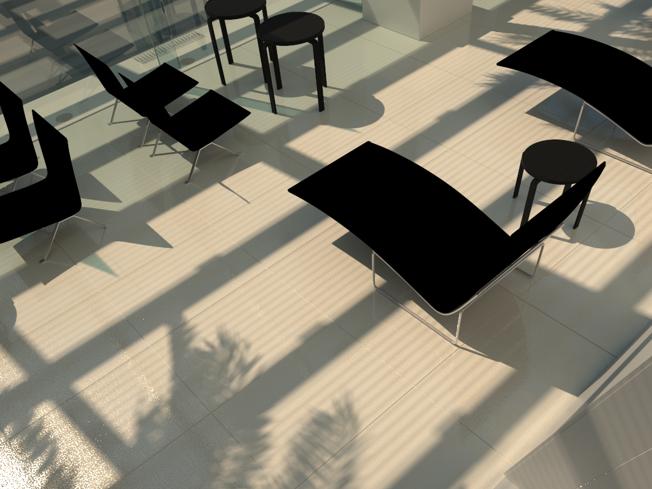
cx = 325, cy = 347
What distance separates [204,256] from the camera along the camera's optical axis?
475cm

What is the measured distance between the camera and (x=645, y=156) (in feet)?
16.6

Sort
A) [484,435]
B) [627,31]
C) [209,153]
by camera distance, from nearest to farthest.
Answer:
[484,435]
[209,153]
[627,31]

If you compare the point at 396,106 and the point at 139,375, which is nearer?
the point at 139,375

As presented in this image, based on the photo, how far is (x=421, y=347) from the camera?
13.0 ft

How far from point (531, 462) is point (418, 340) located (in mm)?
1289

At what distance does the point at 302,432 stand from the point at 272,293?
129 cm

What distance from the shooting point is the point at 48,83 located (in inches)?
232

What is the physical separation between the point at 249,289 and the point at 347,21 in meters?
4.87

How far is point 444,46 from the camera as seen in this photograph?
668cm

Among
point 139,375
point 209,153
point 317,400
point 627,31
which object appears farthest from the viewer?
point 627,31

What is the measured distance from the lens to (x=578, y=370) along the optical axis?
374 centimetres

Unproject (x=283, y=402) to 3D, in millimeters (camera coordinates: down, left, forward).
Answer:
(370, 293, 3787)

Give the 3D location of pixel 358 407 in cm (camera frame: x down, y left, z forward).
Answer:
(40, -22, 371)

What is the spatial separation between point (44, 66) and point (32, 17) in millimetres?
454

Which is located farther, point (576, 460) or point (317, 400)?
point (317, 400)

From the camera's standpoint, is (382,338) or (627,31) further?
(627,31)

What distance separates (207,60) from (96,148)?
2.03 m

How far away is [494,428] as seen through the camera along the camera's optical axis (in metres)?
3.53

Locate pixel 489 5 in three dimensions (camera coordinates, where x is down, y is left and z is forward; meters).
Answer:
(-4.48, -2.14, 7.26)

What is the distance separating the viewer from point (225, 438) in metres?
3.65

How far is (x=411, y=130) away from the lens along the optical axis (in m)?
5.65

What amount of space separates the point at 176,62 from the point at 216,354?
400cm
